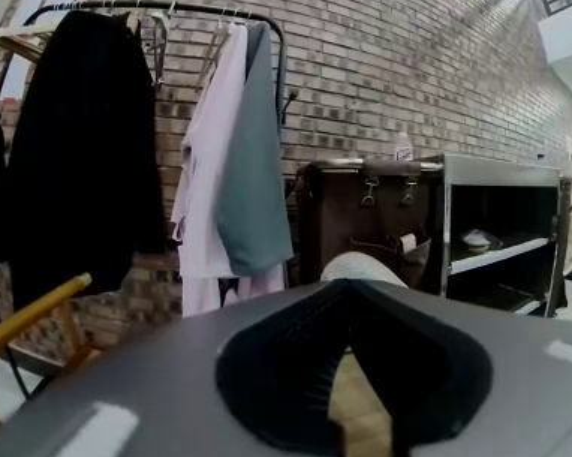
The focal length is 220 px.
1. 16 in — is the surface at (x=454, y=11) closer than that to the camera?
Nope
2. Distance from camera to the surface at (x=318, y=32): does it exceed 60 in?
Nope
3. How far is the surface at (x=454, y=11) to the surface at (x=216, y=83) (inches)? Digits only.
67.1
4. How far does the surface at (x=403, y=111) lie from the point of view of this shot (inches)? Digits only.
34.1
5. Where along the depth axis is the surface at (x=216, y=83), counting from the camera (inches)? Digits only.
15.1
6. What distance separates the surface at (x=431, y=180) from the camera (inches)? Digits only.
18.9
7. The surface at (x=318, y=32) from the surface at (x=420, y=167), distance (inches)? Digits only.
31.2
